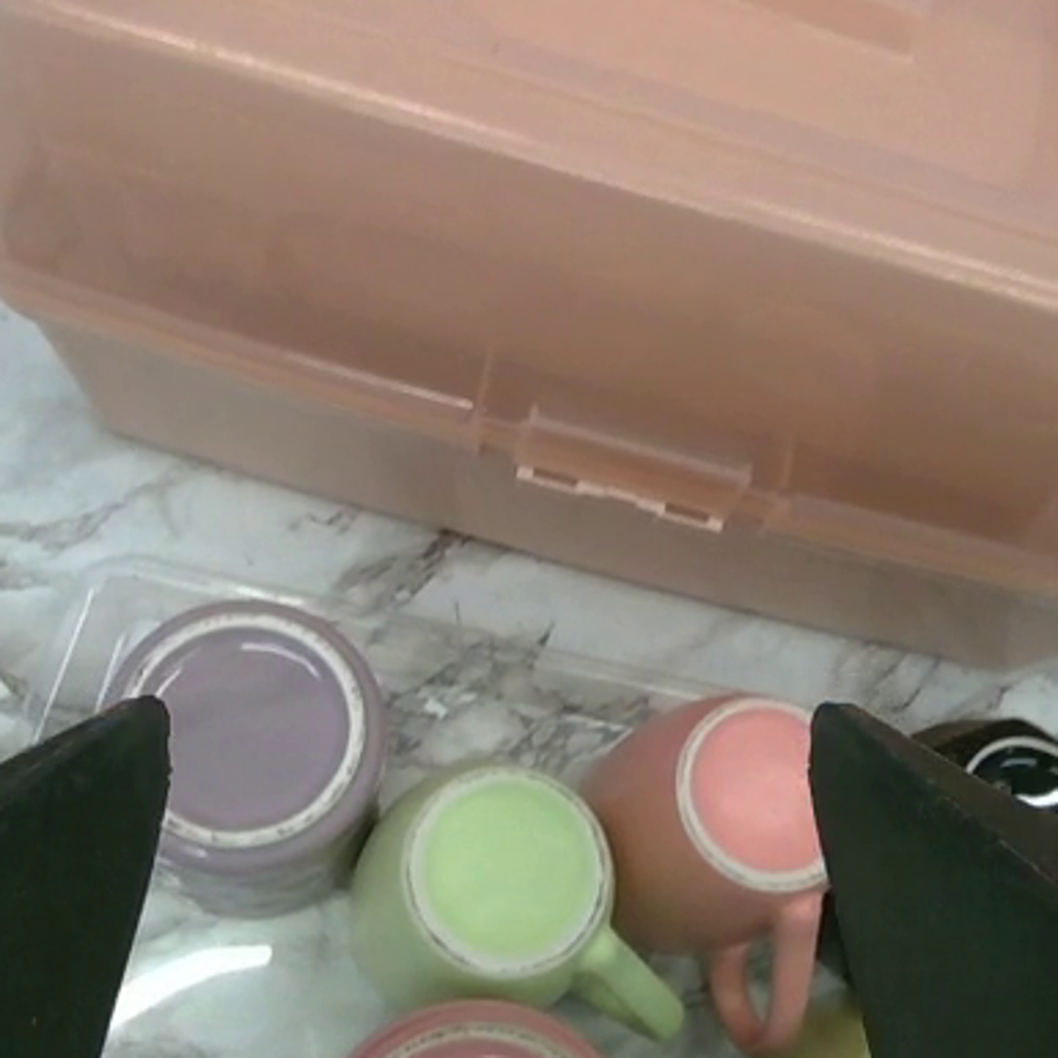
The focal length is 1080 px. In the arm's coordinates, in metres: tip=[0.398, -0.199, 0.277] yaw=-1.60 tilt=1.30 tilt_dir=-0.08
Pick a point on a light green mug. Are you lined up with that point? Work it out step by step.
Light green mug: pixel (482, 891)
Going straight down, the gripper lands at: (416, 895)
Error right in the image: about 0.017 m
Error up in the image: about 0.000 m
Image right, in the arm's axes = (cos(yaw), sin(yaw)) = (cos(-1.60), sin(-1.60)) = (-0.029, -1.000)
Image up, in the arm's axes = (-sin(yaw), cos(yaw)) = (1.000, -0.029)
Move = error right * image right + error up * image up = 0.017 * (-0.029, -1.000) + 0.000 * (1.000, -0.029) = (0.000, -0.017) m
Goal = tip + move = (0.398, -0.199) + (0.000, -0.017) = (0.398, -0.216) m
Length of the move = sqrt(0.000^2 + (-0.017)^2) = 0.017 m
Lined up (within 0.02 m)? 0.017 < 0.02, so yes
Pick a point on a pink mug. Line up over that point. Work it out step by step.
Pink mug: pixel (702, 803)
Going straight down, the gripper lands at: (416, 895)
Error right in the image: about 0.080 m
Error up in the image: about 0.026 m
Image right, in the arm's axes = (cos(yaw), sin(yaw)) = (cos(-1.60), sin(-1.60)) = (-0.029, -1.000)
Image up, in the arm's axes = (-sin(yaw), cos(yaw)) = (1.000, -0.029)
Move = error right * image right + error up * image up = 0.080 * (-0.029, -1.000) + 0.026 * (1.000, -0.029) = (0.024, -0.081) m
Goal = tip + move = (0.398, -0.199) + (0.024, -0.081) = (0.422, -0.280) m
Length of the move = sqrt(0.024^2 + (-0.081)^2) = 0.084 m
Lined up before the move (within 0.02 m)? 0.084 >= 0.02, so no
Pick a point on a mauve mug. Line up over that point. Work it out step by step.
Mauve mug: pixel (267, 693)
Going straight down, the gripper lands at: (416, 895)
Error right in the image: about -0.046 m
Error up in the image: about 0.059 m
Image right, in the arm's axes = (cos(yaw), sin(yaw)) = (cos(-1.60), sin(-1.60)) = (-0.029, -1.000)
Image up, in the arm's axes = (-sin(yaw), cos(yaw)) = (1.000, -0.029)
Move = error right * image right + error up * image up = -0.046 * (-0.029, -1.000) + 0.059 * (1.000, -0.029) = (0.060, 0.044) m
Goal = tip + move = (0.398, -0.199) + (0.060, 0.044) = (0.458, -0.155) m
Length of the move = sqrt(0.060^2 + 0.044^2) = 0.074 m
Lined up before the move (within 0.02 m)? 0.074 >= 0.02, so no
